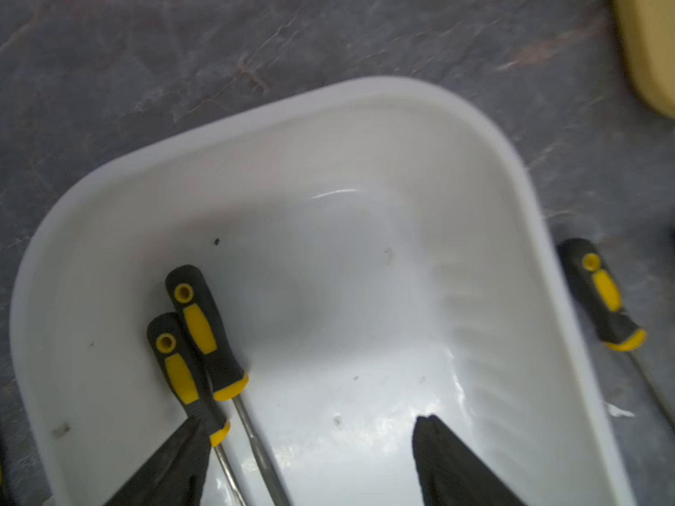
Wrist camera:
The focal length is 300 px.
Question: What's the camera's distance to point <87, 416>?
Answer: about 85mm

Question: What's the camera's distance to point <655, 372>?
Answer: about 183mm

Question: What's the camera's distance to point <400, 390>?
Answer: about 156mm

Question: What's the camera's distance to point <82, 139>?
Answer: about 139mm

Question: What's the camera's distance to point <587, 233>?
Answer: about 180mm

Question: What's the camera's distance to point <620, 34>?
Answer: about 186mm

